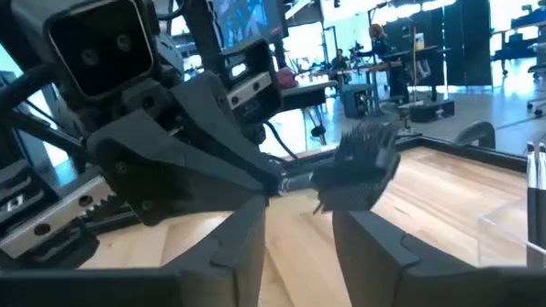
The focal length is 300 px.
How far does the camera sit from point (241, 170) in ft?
0.426

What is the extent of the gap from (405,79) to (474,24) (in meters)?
1.111

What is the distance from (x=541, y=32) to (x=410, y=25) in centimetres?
149.8

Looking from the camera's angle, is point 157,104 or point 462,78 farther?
point 462,78

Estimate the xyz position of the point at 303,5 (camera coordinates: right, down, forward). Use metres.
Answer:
(0.471, -2.298, 4.630)

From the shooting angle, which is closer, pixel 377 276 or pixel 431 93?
pixel 377 276

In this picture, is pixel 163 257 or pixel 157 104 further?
pixel 163 257

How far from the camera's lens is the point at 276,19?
33.55 inches

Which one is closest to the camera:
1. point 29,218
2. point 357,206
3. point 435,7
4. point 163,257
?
point 357,206

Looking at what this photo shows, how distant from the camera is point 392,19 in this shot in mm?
4323

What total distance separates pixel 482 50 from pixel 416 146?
4483 mm

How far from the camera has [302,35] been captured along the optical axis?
180.95 inches

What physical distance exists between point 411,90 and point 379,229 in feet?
15.523

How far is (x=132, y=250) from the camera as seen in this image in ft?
1.409

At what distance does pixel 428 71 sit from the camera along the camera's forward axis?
4175mm

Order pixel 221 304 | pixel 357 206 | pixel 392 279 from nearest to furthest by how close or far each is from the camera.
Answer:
pixel 221 304 → pixel 392 279 → pixel 357 206

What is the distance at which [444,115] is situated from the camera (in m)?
3.851

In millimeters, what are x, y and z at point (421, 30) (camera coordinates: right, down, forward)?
(2043, -1687, 4086)

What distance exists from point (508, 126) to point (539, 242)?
363.9cm

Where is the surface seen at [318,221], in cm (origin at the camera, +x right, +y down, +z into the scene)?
(6.3, 9.4, 41.0)

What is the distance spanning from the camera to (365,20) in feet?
14.758

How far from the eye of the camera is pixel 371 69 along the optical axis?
4.438 metres

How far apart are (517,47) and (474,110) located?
0.990 m
